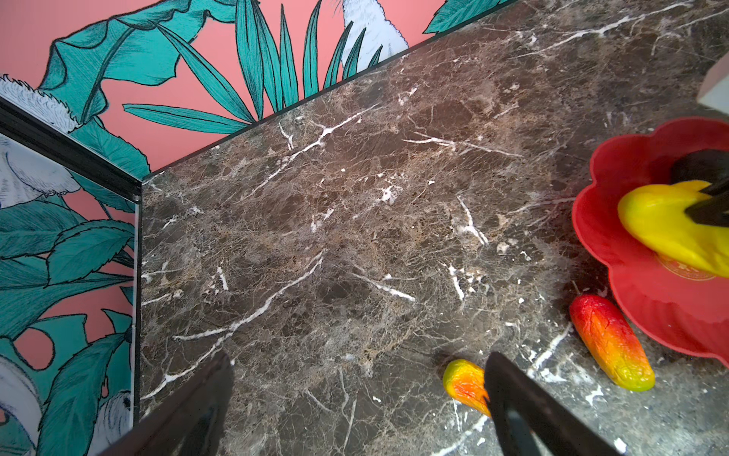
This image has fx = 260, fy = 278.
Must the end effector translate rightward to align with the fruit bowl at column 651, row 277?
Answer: yes
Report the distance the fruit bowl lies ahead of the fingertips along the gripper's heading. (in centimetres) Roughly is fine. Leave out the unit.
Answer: 15
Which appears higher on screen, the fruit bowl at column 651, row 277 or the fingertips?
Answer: the fruit bowl at column 651, row 277
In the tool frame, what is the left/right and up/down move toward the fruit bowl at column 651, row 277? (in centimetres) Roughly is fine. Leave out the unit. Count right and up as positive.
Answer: (31, -8)
